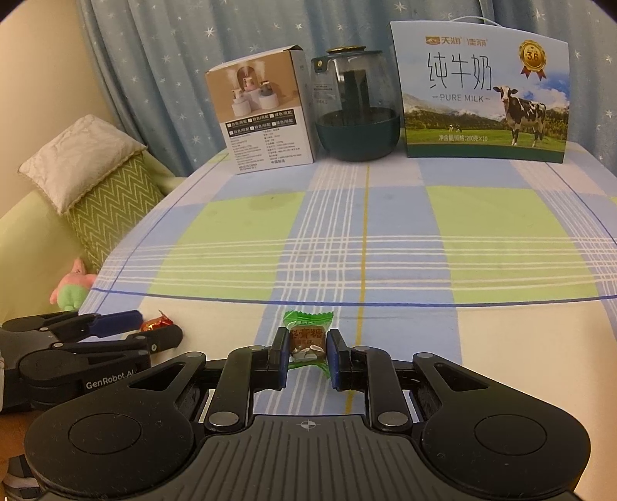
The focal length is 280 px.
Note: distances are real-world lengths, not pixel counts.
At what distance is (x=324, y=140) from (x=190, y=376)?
1.304ft

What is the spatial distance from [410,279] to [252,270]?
143 mm

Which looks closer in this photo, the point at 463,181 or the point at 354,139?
the point at 463,181

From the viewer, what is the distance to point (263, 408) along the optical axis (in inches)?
6.75

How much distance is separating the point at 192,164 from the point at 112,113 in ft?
1.993

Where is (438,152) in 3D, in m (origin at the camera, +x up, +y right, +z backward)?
(0.164, 0.189, -0.362)

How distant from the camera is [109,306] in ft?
0.930

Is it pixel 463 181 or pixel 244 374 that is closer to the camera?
pixel 244 374

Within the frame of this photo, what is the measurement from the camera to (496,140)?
32.3cm

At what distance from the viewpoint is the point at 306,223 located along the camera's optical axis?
308 millimetres

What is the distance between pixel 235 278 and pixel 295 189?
0.163 metres

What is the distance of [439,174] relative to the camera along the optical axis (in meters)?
0.331

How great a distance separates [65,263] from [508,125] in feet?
4.513

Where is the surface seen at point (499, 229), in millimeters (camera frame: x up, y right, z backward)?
(36, 189, -237)

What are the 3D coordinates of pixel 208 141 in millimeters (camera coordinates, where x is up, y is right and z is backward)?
(490, -382, -1017)

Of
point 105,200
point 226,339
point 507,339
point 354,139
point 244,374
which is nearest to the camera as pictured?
point 244,374

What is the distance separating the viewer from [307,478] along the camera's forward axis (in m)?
0.041

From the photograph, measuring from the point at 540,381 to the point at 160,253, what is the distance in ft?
1.322

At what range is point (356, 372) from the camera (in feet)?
0.297

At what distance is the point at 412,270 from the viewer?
0.228m

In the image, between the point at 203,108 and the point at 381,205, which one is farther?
the point at 203,108

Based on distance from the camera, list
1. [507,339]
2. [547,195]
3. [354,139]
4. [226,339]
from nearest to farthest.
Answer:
[507,339]
[226,339]
[547,195]
[354,139]

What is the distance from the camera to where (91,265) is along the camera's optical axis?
94.5 cm
